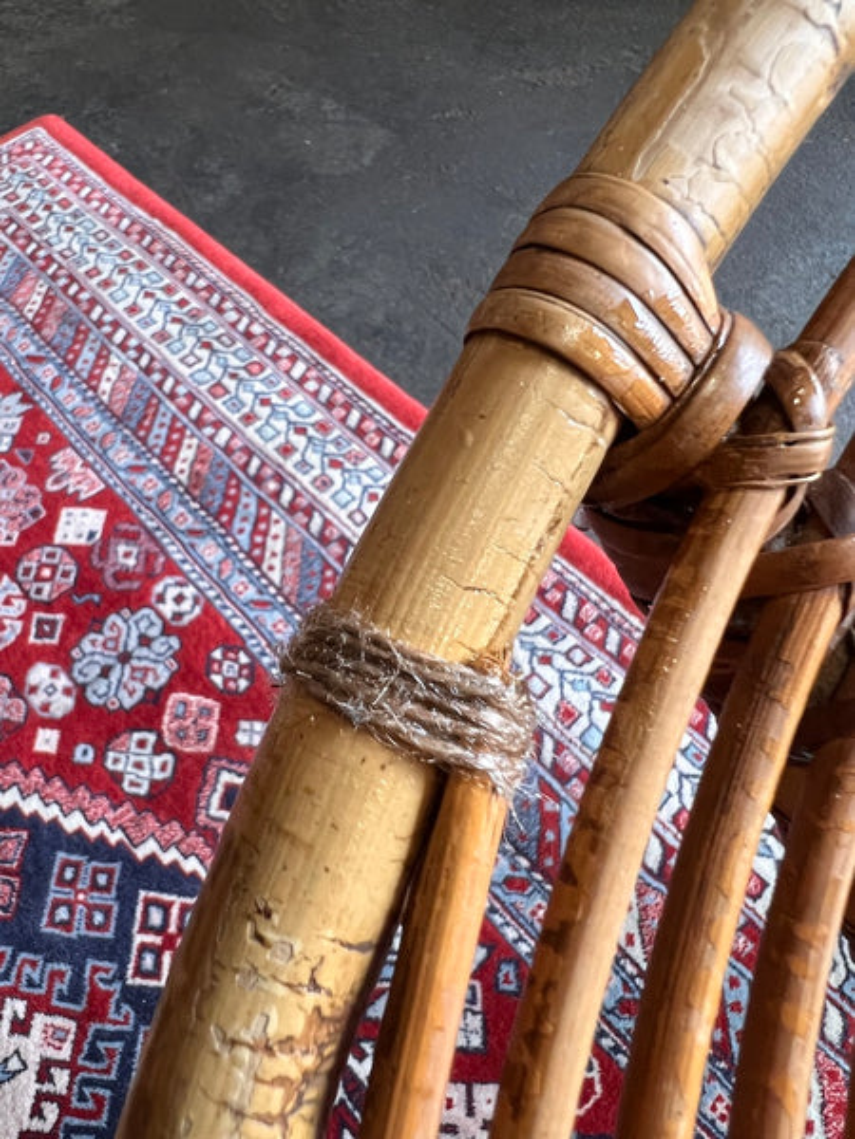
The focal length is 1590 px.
Can you tell how far the surface at (278, 898) is from the camera?
a. 45.3 centimeters b. 15.7 centimeters c. 26.7 centimeters
c.

Please determine how far apart the natural fiber rope wrap at (415, 697) and the surface at (278, 898) are.
a. 4.1 centimeters b. 8.3 centimeters c. 2.0 centimeters d. 1.0 centimeters
a.

Where along the depth axis is the natural fiber rope wrap, counting from the camera?
a. 71.5 centimeters b. 115.3 centimeters c. 27.5 centimeters d. 44.4 centimeters
c.

Straight-line distance, the surface at (529, 355) to the surface at (551, 959)?
a. 11.2 centimeters b. 6.5 centimeters c. 3.8 centimeters d. 19.2 centimeters
a.

The surface at (529, 355) is how far from the camera?
a. 58.7 centimeters b. 28.6 centimeters
b.

How far off is the surface at (263, 824) from whoever took this picture?
a. 14.7 centimeters b. 49.8 centimeters c. 27.1 centimeters d. 8.0 centimeters
c.

Estimate how far from the lens the surface at (551, 959) is.
a. 92.4 centimeters b. 52.3 centimeters c. 29.6 centimeters
c.

